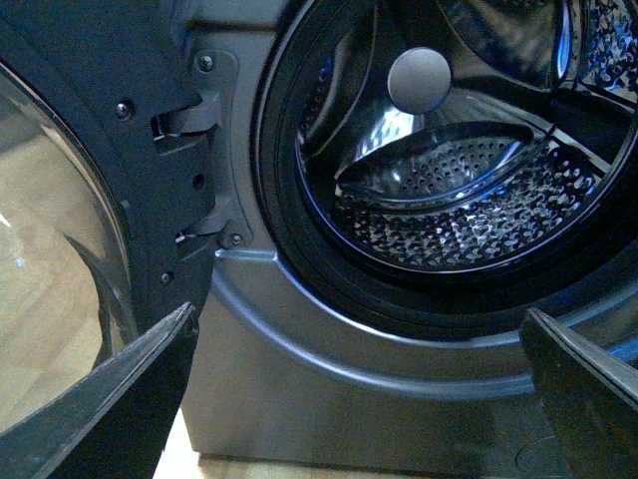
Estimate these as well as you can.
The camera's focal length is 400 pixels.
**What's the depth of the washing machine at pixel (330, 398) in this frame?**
46 centimetres

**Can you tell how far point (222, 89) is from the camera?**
28 centimetres

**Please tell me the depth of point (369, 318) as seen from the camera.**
41 centimetres

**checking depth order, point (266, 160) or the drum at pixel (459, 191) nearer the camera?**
point (266, 160)

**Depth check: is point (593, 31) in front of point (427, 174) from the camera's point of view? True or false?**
true

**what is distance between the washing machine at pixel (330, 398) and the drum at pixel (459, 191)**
47 centimetres

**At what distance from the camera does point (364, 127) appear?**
76 centimetres

